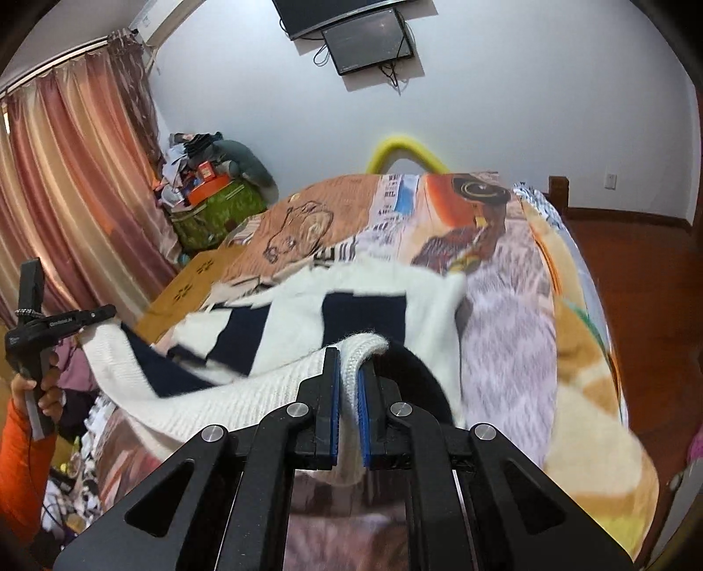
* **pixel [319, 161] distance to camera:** 150 cm
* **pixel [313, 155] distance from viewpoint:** 147 cm
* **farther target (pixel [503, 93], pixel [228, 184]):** pixel [228, 184]
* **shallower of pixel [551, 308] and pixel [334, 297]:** pixel [551, 308]
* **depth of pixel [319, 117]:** 129 cm
